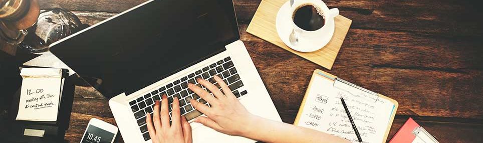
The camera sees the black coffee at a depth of 40 in.
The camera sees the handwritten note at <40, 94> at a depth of 41 in.
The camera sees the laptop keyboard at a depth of 41 in.
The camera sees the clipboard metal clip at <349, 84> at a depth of 42 in.
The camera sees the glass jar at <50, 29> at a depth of 43 in.
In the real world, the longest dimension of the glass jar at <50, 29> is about 6 in.
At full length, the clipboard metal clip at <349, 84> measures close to 6 in.
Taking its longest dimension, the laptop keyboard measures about 10 in.
